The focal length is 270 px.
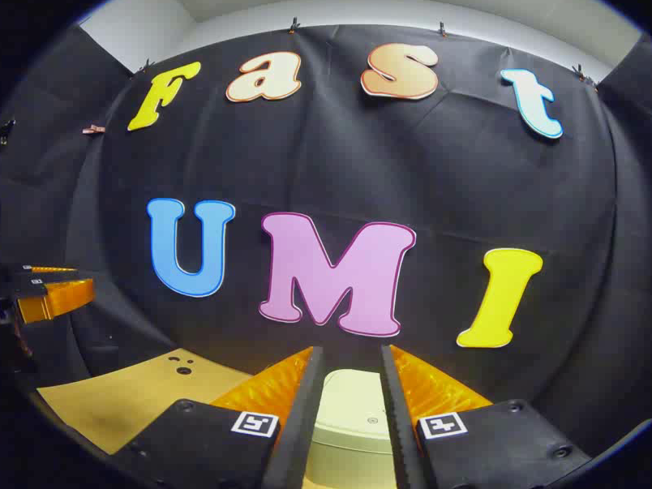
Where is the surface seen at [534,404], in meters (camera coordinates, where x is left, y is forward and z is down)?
(-0.657, 0.476, 0.610)

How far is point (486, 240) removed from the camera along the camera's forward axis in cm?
48.1

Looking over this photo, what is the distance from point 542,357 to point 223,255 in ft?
3.060

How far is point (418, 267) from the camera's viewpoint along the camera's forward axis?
524 millimetres

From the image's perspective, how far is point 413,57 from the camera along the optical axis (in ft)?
1.569

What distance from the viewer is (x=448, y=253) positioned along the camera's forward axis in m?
0.506

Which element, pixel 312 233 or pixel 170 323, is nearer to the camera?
pixel 312 233

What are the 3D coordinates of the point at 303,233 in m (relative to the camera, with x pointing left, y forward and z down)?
(0.049, 0.565, -0.028)

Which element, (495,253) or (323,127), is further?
(323,127)

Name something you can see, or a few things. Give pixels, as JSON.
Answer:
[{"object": "worktop", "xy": [141, 392]}, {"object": "garbage bin", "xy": [344, 417]}]

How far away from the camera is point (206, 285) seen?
641 mm

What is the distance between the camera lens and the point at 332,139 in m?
0.538

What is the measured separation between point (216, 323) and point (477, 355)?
718 mm

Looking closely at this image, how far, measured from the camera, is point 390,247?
1.734 feet

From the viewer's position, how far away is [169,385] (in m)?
0.555

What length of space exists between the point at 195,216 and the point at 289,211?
0.260 m

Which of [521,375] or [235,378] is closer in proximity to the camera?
[521,375]

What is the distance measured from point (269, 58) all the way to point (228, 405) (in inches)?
32.90
